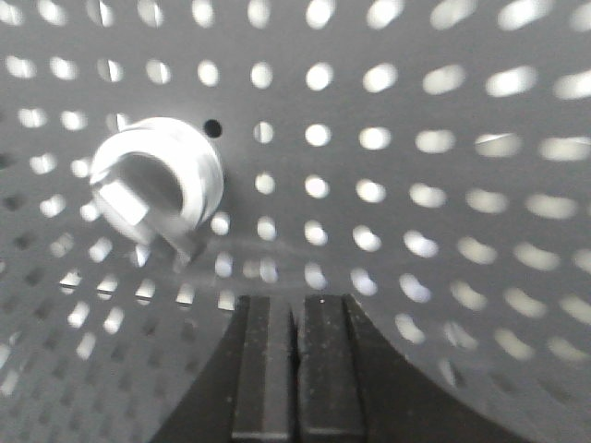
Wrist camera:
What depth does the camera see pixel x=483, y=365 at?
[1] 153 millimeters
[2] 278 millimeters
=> [1] 153 millimeters
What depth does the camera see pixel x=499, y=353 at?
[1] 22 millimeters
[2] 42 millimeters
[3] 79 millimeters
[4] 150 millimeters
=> [4] 150 millimeters
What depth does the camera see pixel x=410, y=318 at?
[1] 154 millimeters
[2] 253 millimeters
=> [1] 154 millimeters
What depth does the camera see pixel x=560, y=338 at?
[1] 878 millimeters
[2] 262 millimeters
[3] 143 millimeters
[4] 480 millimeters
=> [3] 143 millimeters
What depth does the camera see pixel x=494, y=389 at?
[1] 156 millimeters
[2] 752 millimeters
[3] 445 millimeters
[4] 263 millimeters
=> [1] 156 millimeters
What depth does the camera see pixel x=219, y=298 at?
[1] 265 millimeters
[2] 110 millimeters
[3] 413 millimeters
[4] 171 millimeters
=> [4] 171 millimeters
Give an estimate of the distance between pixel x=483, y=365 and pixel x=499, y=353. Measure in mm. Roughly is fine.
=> 7 millimeters
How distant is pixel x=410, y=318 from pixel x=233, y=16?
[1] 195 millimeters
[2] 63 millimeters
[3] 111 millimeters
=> [3] 111 millimeters
